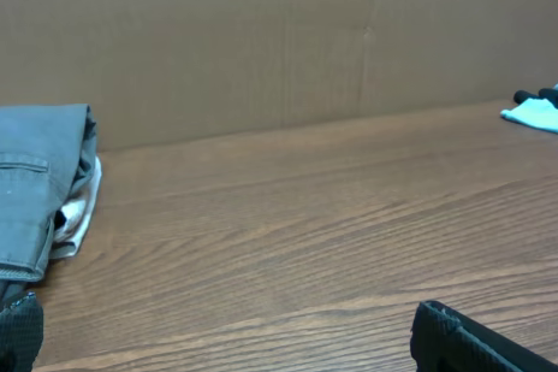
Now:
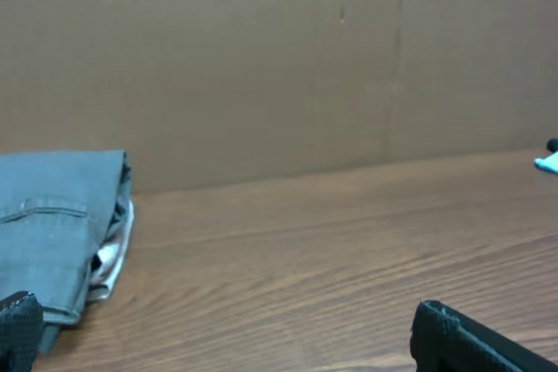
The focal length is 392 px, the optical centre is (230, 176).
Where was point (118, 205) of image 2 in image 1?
[82, 160]
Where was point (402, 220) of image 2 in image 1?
[373, 171]
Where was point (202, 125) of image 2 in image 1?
[170, 78]
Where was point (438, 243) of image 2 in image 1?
[407, 192]
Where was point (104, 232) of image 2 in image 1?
[67, 188]
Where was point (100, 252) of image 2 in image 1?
[64, 208]
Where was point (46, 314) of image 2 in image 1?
[7, 273]
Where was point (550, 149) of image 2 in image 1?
[516, 101]
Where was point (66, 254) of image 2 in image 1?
[26, 210]
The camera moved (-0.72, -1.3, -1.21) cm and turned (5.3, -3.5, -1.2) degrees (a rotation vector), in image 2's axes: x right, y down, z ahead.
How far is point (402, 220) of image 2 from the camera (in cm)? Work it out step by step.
Match in image 1: (373, 171)
Lens distortion: small
Corrected for the turn = (373, 171) rotated by (-5.3, 3.5, 1.2) degrees = (401, 211)
Disparity in y = 211 - 220 = -9 px, too small to triangulate
Depth by eye ~ 50.9 cm
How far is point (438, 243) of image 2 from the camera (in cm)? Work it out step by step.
Match in image 1: (407, 192)
Lens distortion: small
Corrected for the turn = (407, 192) rotated by (-5.3, 3.5, 1.2) degrees = (438, 234)
Disparity in y = 234 - 243 = -9 px, too small to triangulate
Depth by eye ~ 45.6 cm
